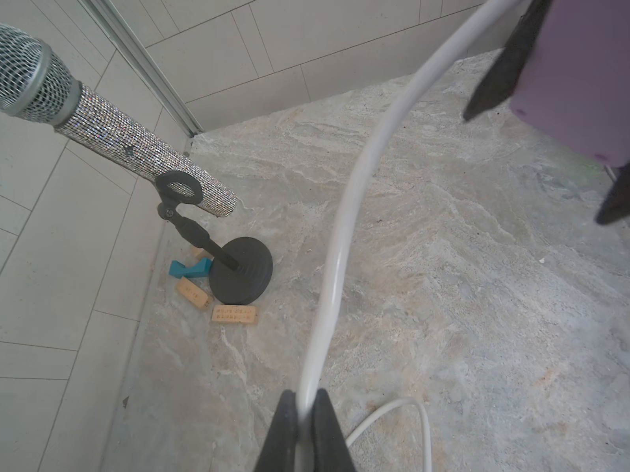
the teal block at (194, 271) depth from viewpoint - 44cm
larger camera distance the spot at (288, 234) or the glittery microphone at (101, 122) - The spot at (288, 234)
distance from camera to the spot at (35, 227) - 34cm
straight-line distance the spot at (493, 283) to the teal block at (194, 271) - 44cm
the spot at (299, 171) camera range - 51cm
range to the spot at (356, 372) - 33cm
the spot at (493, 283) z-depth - 34cm
